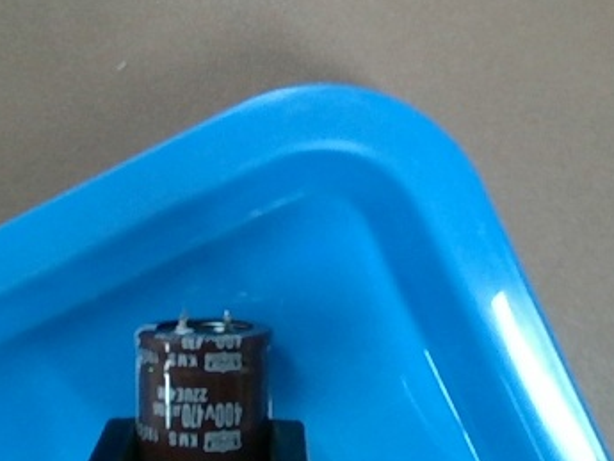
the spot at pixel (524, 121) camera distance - 17 centimeters
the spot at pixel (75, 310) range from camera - 17 centimeters
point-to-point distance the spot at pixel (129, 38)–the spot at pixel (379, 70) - 6 centimeters
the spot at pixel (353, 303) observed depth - 17 centimeters
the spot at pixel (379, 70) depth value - 17 centimeters
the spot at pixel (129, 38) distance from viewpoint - 17 centimeters
